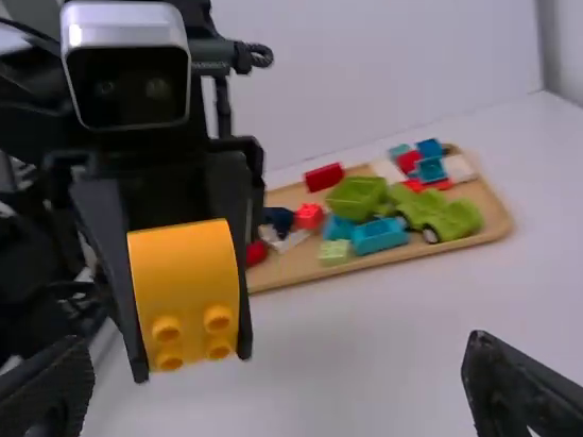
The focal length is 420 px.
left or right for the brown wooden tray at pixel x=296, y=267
Right.
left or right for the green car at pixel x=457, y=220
Right.
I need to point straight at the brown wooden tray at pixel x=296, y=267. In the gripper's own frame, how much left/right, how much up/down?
0.027 meters to the right, 0.225 meters down.
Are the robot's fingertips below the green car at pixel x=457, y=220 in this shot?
Yes.
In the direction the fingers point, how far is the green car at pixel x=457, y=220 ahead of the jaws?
0.332 meters.
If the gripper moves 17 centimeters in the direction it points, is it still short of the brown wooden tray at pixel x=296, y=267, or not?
Yes.
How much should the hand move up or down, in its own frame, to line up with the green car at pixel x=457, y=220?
0.142 meters down.
